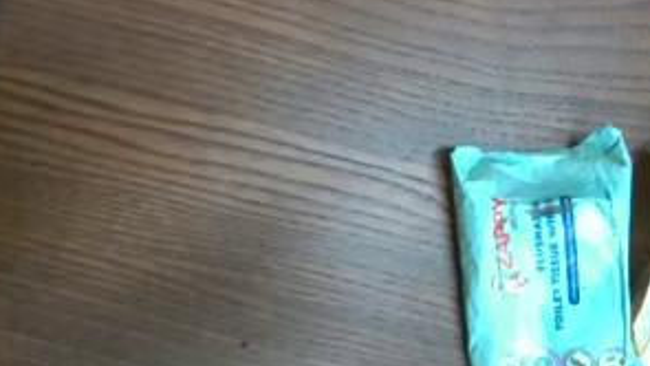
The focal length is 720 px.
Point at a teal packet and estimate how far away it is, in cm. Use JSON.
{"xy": [543, 199], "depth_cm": 30.6}
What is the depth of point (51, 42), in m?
0.30
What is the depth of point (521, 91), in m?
0.33
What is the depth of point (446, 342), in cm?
33.4
